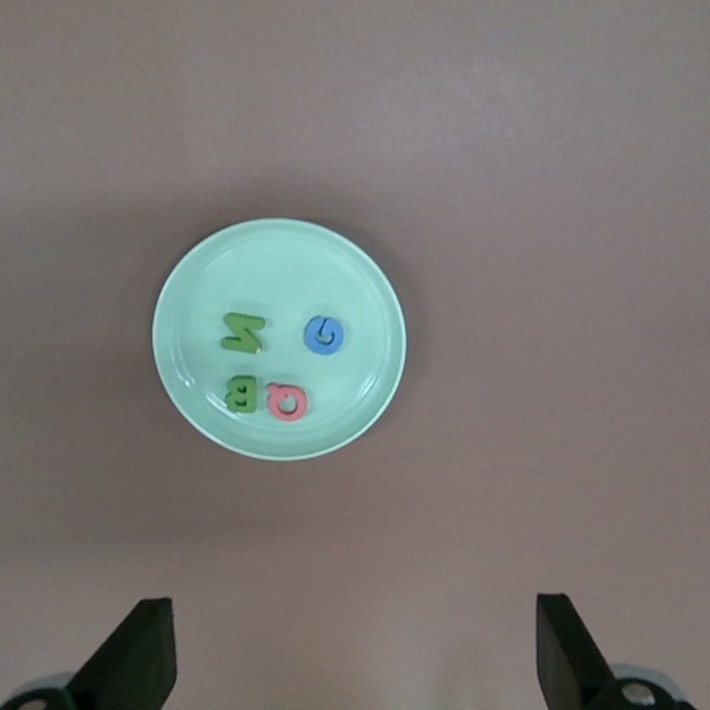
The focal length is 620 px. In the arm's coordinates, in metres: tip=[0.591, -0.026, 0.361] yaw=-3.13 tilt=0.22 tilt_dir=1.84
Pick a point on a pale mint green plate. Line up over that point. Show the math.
Pale mint green plate: at (283, 262)
Where the gripper would land: (352, 316)
Error right in the image ≈ -0.052 m
Error up in the image ≈ 0.044 m
Image right, in the arm's axes = (cos(yaw), sin(yaw)) = (cos(-3.13), sin(-3.13)) = (-1.000, -0.012)
Image up, in the arm's axes = (-sin(yaw), cos(yaw)) = (0.012, -1.000)
Move = error right · image right + error up · image up = -0.052 · (-1.000, -0.012) + 0.044 · (0.012, -1.000) = (0.053, -0.043) m
Goal = tip + move = (0.591, -0.026) + (0.053, -0.043) = (0.644, -0.069) m
Distance to move = √(0.053² + (-0.043)²) = 0.068 m
Lined up already (within 0.02 m)? 0.068 ≥ 0.02, so no
